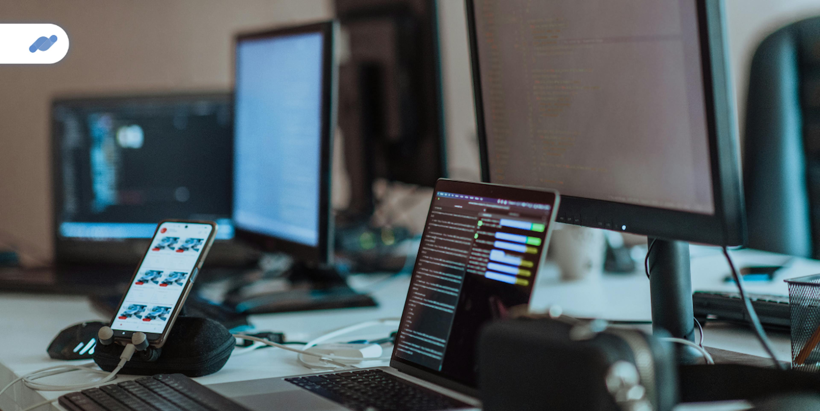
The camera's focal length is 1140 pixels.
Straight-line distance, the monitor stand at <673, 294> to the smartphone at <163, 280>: 60 centimeters.
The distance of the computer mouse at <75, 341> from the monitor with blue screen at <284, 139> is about 48 centimeters.
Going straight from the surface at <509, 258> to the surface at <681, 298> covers 21 centimeters.
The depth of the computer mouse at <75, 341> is 137 centimeters.
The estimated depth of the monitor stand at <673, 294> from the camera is 123 centimeters.
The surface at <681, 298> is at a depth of 123 centimeters.
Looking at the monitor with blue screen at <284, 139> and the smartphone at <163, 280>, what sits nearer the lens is the smartphone.
